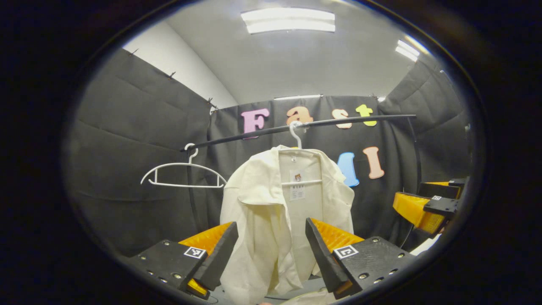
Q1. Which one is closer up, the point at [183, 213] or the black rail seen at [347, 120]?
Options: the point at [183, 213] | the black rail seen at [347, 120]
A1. the black rail seen at [347, 120]

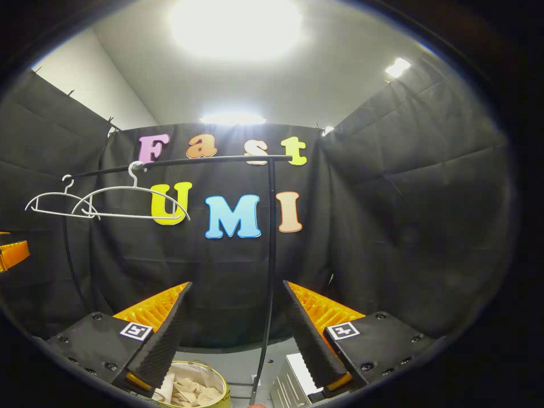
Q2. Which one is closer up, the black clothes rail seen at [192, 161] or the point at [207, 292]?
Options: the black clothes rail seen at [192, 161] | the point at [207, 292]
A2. the black clothes rail seen at [192, 161]

